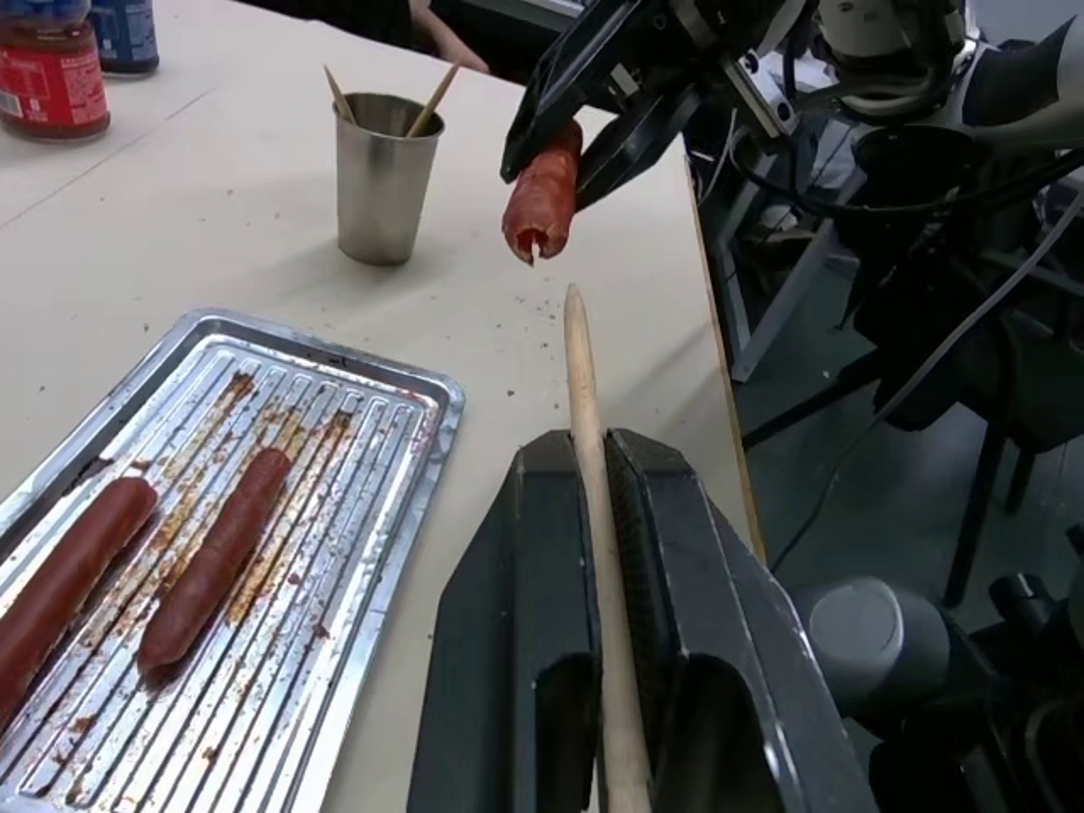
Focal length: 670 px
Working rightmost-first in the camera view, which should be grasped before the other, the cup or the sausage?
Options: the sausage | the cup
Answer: the cup
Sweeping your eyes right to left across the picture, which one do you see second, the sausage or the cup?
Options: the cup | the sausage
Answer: the sausage
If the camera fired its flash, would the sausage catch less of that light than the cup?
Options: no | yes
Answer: no
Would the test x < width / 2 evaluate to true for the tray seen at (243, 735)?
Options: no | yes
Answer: yes
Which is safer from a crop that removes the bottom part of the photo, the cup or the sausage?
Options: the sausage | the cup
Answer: the cup
